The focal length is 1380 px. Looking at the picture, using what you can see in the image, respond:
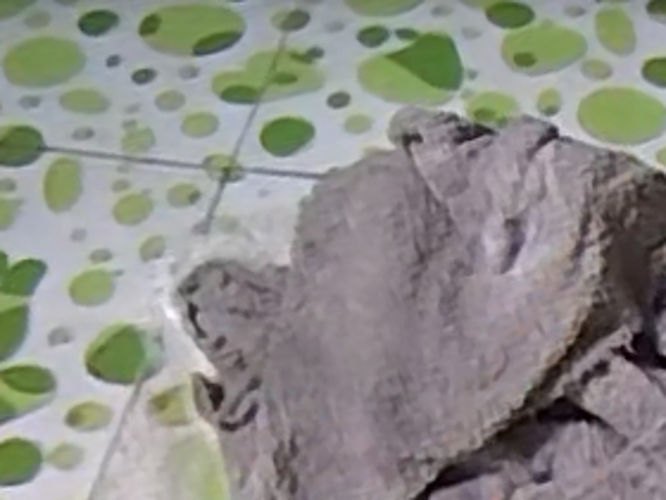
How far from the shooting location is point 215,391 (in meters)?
0.563

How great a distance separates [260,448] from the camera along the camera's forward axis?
0.522 meters

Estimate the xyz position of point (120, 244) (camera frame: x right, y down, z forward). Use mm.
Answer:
(-95, -3, 636)

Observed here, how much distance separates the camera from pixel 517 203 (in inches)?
21.29

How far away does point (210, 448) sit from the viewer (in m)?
0.565

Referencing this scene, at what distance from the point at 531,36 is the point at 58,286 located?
26.3 cm

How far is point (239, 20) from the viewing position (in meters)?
0.734

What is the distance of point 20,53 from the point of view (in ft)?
2.364

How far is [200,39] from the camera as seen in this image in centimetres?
72.6

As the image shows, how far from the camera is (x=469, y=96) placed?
672 mm

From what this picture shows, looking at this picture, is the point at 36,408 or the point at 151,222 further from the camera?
the point at 151,222

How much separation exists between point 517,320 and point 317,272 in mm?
99

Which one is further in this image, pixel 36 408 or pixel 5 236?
pixel 5 236

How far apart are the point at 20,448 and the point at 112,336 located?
0.061 metres

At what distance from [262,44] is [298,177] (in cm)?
9.8

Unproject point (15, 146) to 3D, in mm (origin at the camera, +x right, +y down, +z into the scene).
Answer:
(-153, -50, 687)

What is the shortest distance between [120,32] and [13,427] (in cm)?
24.1

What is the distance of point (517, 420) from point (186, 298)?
0.161 m

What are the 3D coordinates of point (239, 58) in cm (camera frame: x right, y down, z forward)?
(-4.8, -9.8, 71.0)

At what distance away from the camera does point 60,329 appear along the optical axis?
60.9cm
